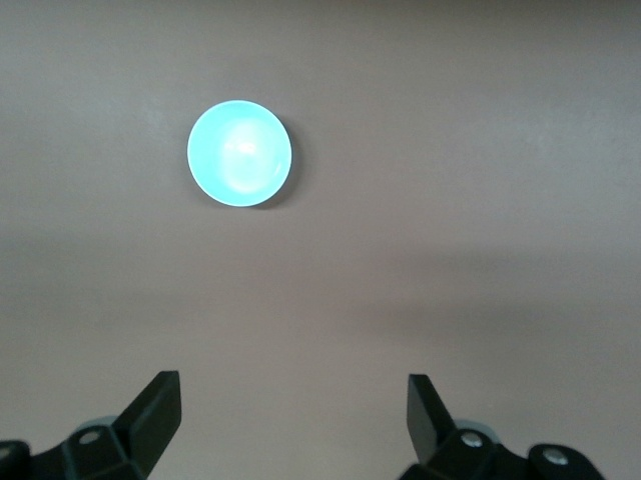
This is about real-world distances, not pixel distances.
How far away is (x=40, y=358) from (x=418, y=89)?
2.044 feet

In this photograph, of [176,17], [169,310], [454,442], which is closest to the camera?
[454,442]

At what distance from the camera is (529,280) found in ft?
1.678

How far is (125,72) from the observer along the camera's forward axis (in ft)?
1.555

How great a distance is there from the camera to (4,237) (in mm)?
508

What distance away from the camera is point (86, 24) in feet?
1.526

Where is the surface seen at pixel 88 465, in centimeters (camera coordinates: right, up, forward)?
(-5.8, -5.5, 9.5)

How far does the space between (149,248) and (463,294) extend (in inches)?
16.54

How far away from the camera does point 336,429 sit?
0.550m

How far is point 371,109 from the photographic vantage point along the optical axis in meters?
0.479

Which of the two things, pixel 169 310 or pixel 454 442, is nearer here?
pixel 454 442

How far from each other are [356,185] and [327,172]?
0.040 meters

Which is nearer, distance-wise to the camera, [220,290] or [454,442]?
[454,442]

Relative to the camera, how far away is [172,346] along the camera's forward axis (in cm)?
53.1

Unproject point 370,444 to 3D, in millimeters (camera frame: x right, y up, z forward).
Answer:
(67, -292, 553)

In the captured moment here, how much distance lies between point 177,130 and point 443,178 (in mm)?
340

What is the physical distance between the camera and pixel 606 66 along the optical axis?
18.40 inches

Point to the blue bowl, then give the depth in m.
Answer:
[239, 153], 0.485 m
